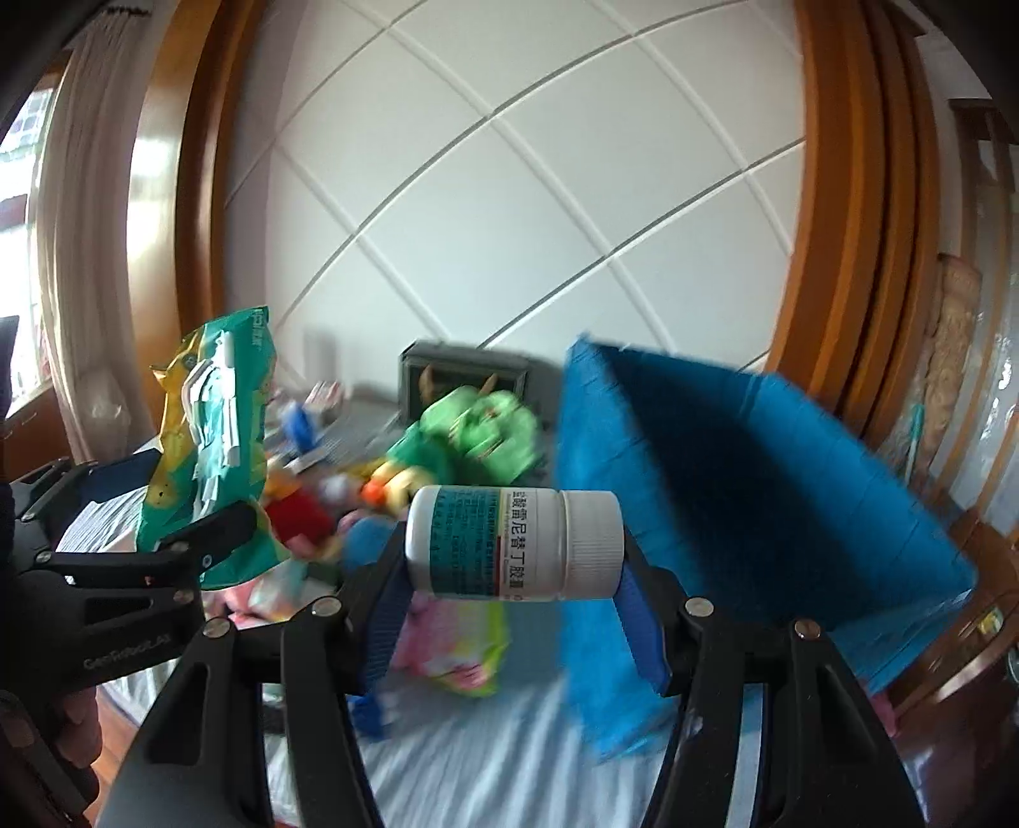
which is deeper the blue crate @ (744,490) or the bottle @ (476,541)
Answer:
blue crate
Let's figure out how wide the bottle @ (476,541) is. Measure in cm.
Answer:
3.1
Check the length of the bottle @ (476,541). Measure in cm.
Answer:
5.8
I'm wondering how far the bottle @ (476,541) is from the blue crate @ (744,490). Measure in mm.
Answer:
719
